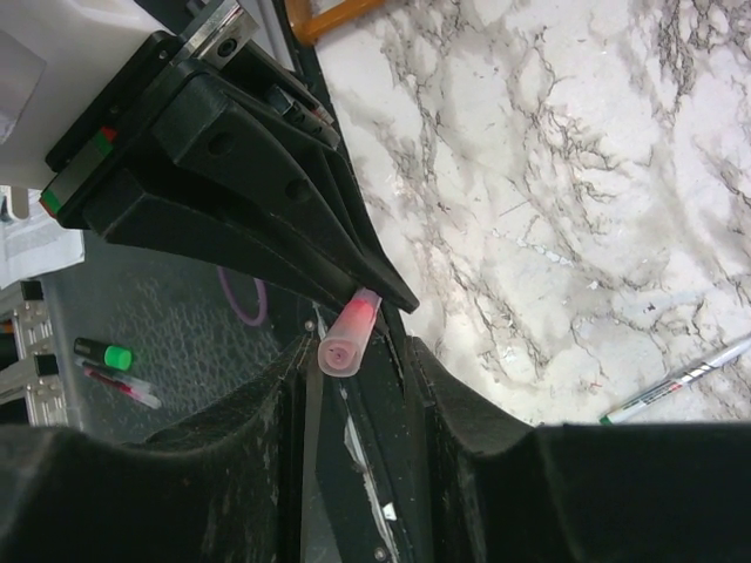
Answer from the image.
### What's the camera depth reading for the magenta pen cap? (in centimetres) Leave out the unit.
14

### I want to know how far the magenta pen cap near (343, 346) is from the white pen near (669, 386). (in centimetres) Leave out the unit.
33

